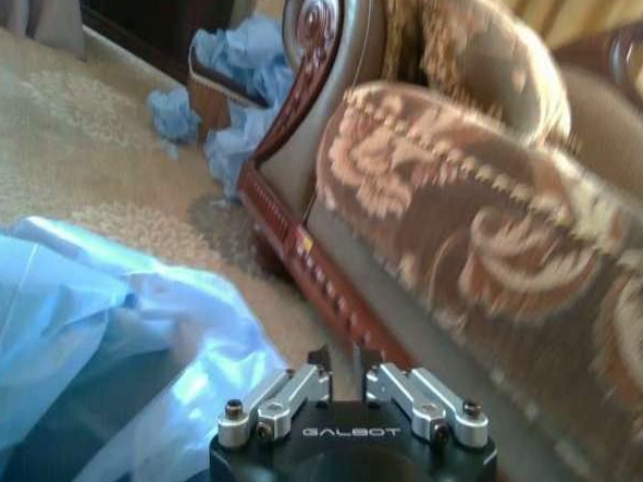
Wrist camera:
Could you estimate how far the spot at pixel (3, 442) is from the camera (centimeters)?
21.1 cm

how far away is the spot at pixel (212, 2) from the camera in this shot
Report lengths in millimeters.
2015 mm

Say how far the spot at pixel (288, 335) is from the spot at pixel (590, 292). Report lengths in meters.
0.552 m

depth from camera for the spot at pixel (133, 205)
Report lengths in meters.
0.858 m

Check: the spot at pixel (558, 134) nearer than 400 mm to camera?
No

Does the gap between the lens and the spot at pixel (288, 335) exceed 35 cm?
Yes

